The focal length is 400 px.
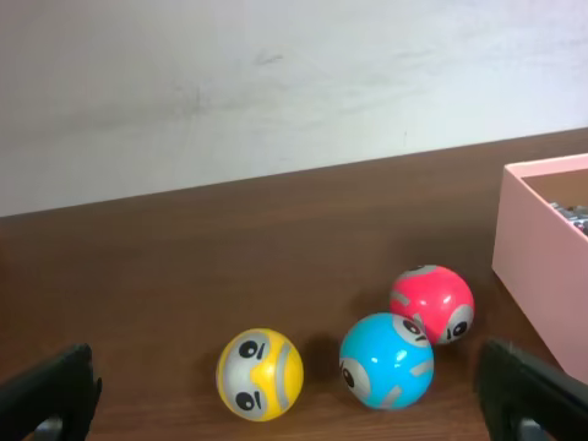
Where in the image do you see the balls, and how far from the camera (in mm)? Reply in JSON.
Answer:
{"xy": [283, 392], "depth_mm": 248}

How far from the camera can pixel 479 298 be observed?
332mm

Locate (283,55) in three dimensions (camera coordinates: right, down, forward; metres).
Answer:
(-0.014, -0.227, 0.547)

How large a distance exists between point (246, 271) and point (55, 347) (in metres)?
0.191

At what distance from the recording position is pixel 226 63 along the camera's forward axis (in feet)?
1.816

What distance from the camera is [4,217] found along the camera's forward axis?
0.671m

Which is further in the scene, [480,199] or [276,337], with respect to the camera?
[480,199]

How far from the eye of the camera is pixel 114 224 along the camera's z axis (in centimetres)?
57.3

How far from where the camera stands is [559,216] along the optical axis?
24.8 centimetres

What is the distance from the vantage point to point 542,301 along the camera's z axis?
283 mm

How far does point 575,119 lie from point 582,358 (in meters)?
0.481

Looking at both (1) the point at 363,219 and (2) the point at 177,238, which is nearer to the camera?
(1) the point at 363,219

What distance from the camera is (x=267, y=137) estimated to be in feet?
1.998

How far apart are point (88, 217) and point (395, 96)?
19.56 inches

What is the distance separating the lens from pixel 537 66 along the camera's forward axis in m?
0.553

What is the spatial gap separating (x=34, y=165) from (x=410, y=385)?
25.89 inches

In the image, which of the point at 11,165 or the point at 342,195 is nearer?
the point at 342,195

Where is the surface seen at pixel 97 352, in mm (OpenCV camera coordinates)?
(-175, 117, 349)
